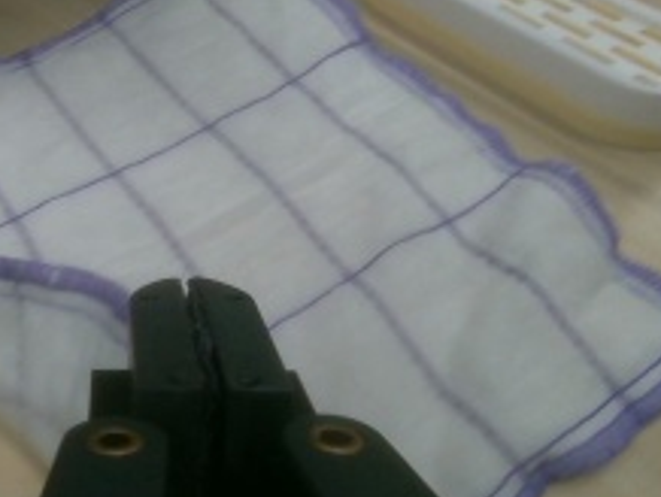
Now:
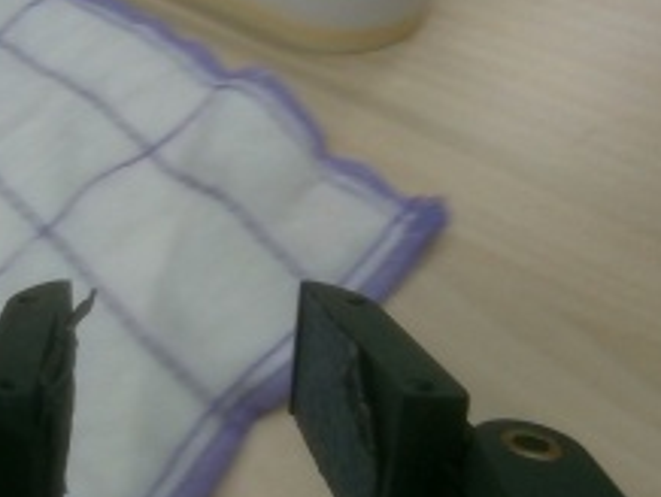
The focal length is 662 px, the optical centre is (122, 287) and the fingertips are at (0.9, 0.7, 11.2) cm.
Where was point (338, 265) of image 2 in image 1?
[633, 362]
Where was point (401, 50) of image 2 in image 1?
out of view
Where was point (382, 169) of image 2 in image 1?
out of view
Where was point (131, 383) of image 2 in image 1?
[433, 429]
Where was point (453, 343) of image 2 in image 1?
out of view
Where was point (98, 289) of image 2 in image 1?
[405, 340]
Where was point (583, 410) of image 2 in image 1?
out of view
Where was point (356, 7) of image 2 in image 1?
[656, 111]
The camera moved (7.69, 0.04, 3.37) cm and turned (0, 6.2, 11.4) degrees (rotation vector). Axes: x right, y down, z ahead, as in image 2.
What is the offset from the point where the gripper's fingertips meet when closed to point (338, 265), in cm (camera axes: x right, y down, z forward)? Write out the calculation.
Same point in image 1: (633, 362)
Lens distortion: small
Without the rotation = (633, 362) rotated by (0, -6.2, -11.4) degrees = (532, 268)
Disparity in x = 532 - 338 = 194 px
Pixels from centre = 532 - 122 = 410 px
Depth = (focal length · move right - pixels from centre · move ahead) / disparity = (662 · 7.69 - 410 · 3.37) / 194 = (5090.78 - 1381.7) / 194 = 3709.08 / 194 = 19.1 cm
Right of the camera = (x - centre x) · depth / focal length = (338 - 122) · 19.1 / 662 = 6.2 cm
Down from the camera = (y - centre y) · depth / focal length = (265 - 287) · 19.1 / 662 = -0.6 cm
Offset = (right, down, depth) - fingertips = (6.2, -0.6, 19.1) - (0.9, 0.7, 11.2) = (5.3, -1.3, 7.9) cm
Would closing now pinch that exact spot? no
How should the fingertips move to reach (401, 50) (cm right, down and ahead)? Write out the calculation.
Same point in image 1: out of view, so can't triangulate
Depth ≈ 22.8 cm
Right of the camera ≈ 9.7 cm
Down from the camera ≈ -8.3 cm
Offset = (right, down, depth) - fingertips = (9.7, -8.3, 22.8) - (0.9, 0.7, 11.2) = (8.8, -9.0, 11.6) cm
Would closing now pinch that exact spot? no
